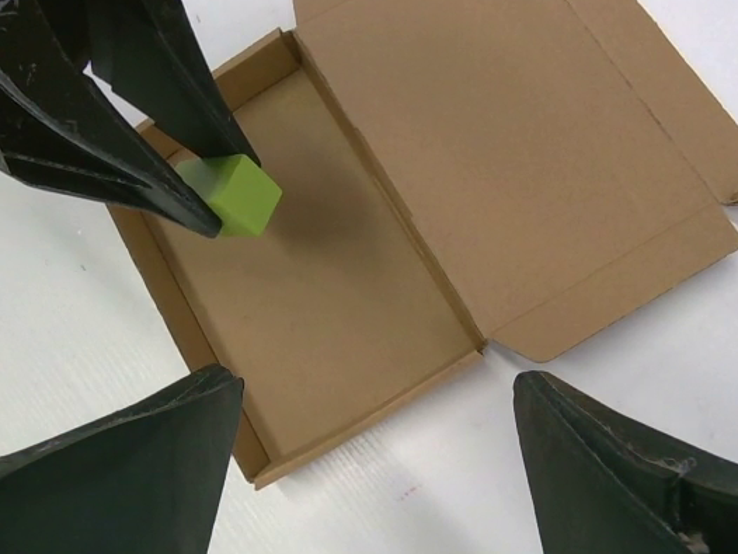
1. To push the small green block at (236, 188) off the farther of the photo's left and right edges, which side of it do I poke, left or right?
Left
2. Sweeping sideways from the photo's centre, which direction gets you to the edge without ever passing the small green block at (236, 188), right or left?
Right
